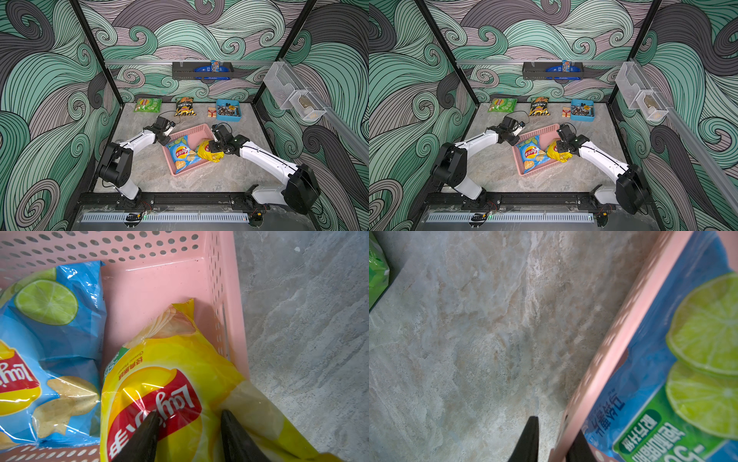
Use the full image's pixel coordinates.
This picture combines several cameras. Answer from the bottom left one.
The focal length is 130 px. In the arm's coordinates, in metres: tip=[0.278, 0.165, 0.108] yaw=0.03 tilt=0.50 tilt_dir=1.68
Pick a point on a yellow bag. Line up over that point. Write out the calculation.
Yellow bag: pixel (180, 361)
Going straight down, the gripper lands at: (188, 419)
Error right in the picture ≈ -0.006 m
Error up in the picture ≈ 0.040 m
Picture right, in the arm's axes = (cos(yaw), sin(yaw)) = (cos(0.03), sin(0.03)) = (1.000, 0.030)
Picture up, in the arm's axes = (-sin(yaw), cos(yaw)) = (-0.030, 1.000)
Move = error right * picture right + error up * picture up = -0.006 * (1.000, 0.030) + 0.040 * (-0.030, 1.000) = (-0.007, 0.040) m
New position = tip + move = (0.278, 0.165) + (-0.007, 0.040) = (0.271, 0.205) m
Length of the move = sqrt((-0.007)^2 + 0.040^2) = 0.041 m
Lined up to begin with (within 0.02 m)? 0.041 >= 0.02, so no
